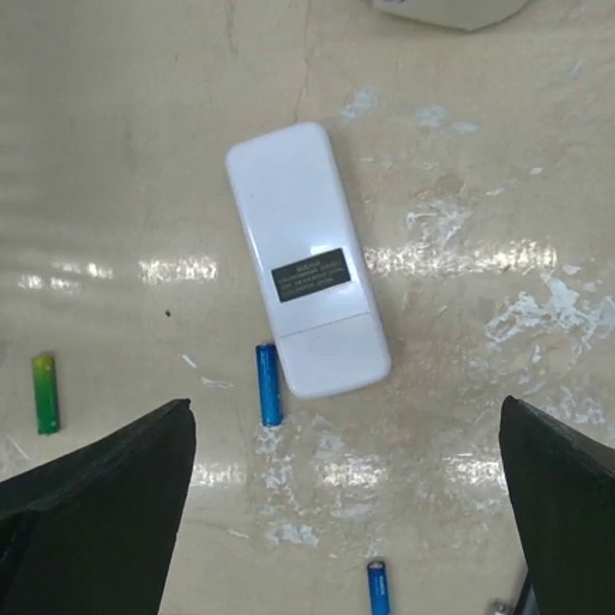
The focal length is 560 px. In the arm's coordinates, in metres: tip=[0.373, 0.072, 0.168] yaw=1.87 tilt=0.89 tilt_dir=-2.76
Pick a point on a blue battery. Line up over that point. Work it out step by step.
Blue battery: pixel (378, 588)
Spot straight below the gripper: (374, 382)
Gap right in the image ≈ 0.001 m
Gap up in the image ≈ -0.110 m
Image right, in the arm's axes = (cos(yaw), sin(yaw)) = (cos(1.87), sin(1.87)) = (-0.295, 0.956)
Image up, in the arm's axes = (-sin(yaw), cos(yaw)) = (-0.956, -0.295)
Move = gap right × image right + gap up × image up = 0.001 × (-0.295, 0.956) + (-0.110) × (-0.956, -0.295) = (0.105, 0.033) m
New position = tip + move = (0.373, 0.072) + (0.105, 0.033) = (0.478, 0.105) m
Distance to move = √(0.105² + 0.033²) = 0.110 m
Lined up before the move (within 0.02 m)? 0.110 ≥ 0.02, so no
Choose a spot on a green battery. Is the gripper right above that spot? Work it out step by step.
Green battery: pixel (44, 363)
Spot straight below the gripper: (374, 382)
Gap right in the image ≈ -0.180 m
Gap up in the image ≈ 0.010 m
Image right, in the arm's axes = (cos(yaw), sin(yaw)) = (cos(1.87), sin(1.87)) = (-0.295, 0.956)
Image up, in the arm's axes = (-sin(yaw), cos(yaw)) = (-0.956, -0.295)
Move = gap right × image right + gap up × image up = -0.180 × (-0.295, 0.956) + 0.010 × (-0.956, -0.295) = (0.044, -0.175) m
New position = tip + move = (0.373, 0.072) + (0.044, -0.175) = (0.417, -0.103) m
Distance to move = √(0.044² + (-0.175)²) = 0.180 m
Lined up (within 0.02 m)? 0.180 ≥ 0.02, so no
